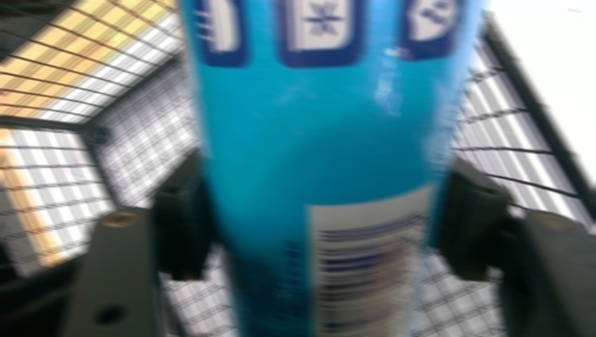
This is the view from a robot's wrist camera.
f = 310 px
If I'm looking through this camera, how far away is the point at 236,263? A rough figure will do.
around 78 millimetres

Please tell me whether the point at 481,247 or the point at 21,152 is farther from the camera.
the point at 21,152

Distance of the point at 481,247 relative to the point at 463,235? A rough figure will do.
around 6 millimetres

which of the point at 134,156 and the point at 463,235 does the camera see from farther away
the point at 134,156

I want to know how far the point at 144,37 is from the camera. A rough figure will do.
around 192 millimetres

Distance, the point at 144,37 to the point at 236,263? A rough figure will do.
around 177 millimetres

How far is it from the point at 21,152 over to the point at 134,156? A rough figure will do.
around 73 millimetres

